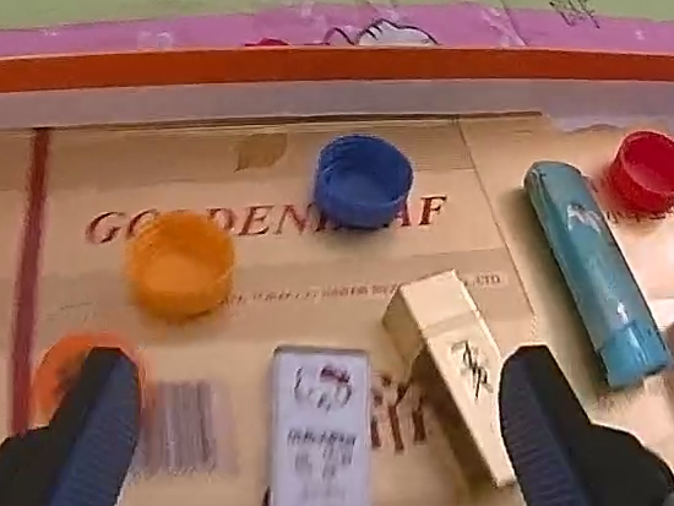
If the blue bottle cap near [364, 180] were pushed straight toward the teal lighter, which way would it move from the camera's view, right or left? right
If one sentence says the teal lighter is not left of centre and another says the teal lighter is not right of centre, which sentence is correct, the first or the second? the first
